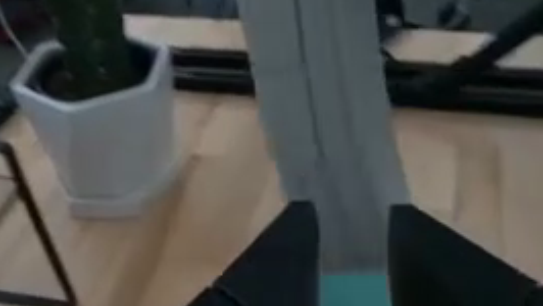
Of the two, pixel (7, 41) and pixel (505, 80), the one nearest the camera is pixel (505, 80).
Out of pixel (21, 62) and pixel (125, 129), closest to the camera is pixel (125, 129).
Ranking pixel (243, 72) and pixel (33, 35) by depth, the farther comes out as pixel (33, 35).
Measured from the camera, pixel (74, 172) is 25 inches away.
The actual distance between pixel (7, 41) and pixel (33, 35) is close to 5 inches.
The real-world distance between pixel (125, 129) and pixel (505, 80) is approximately 18 inches.
